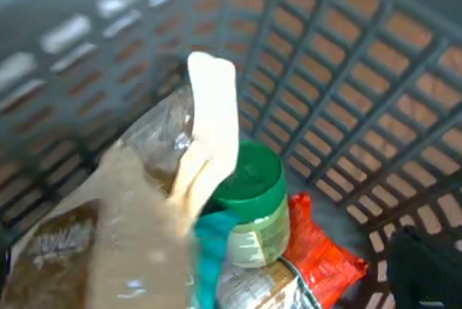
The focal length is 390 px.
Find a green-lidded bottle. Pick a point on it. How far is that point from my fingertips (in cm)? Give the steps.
Where the fingertips would meet: at (193, 245), depth: about 9.5 cm
Green-lidded bottle: at (251, 192), depth: about 27.8 cm
Ahead = object depth - fingertip depth = 27.8 - 9.5 = 18.3 cm
Right of the fingertips: about 4.0 cm
Down from the fingertips: about 2.7 cm
Distance = sqrt(ahead^2 + right^2 + down^2) = sqrt(18.3^2 + 4.0^2 + 2.7^2) = 18.9 cm
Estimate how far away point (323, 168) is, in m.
0.339
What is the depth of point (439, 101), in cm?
23.2
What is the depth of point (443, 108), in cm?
23.3
